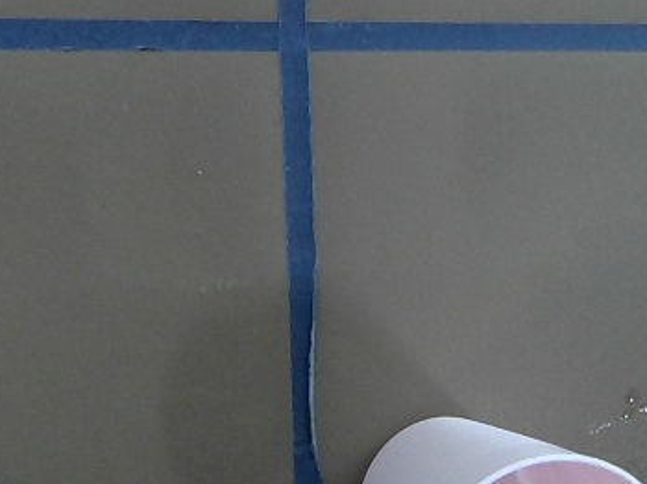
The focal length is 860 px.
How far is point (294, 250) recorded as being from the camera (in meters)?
0.289

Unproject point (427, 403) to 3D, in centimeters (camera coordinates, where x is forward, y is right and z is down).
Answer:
(30.2, 3.6, 5.6)

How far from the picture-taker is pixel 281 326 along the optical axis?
290 mm

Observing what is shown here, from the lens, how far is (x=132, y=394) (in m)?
0.281

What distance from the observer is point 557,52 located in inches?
12.02

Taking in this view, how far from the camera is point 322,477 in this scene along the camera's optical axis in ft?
0.968

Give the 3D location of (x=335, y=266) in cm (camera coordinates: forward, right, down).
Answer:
(29.2, 0.4, 0.8)

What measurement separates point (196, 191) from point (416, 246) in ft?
0.254

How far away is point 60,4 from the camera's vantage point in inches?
10.61

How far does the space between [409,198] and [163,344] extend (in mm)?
95

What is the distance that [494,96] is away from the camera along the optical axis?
30.1cm

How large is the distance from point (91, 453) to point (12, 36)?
0.133 meters

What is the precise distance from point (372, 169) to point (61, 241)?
0.339ft

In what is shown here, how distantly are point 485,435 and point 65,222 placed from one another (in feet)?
0.478

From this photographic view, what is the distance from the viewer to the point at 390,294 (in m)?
0.297

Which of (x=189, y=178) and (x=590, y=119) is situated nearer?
(x=189, y=178)

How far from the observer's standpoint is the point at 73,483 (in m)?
0.278

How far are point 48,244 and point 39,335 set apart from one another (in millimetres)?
28

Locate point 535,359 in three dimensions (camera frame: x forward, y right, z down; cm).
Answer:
(30.9, 7.6, 4.2)

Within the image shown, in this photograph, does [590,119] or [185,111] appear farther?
[590,119]

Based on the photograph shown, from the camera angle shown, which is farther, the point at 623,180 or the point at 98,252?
the point at 623,180
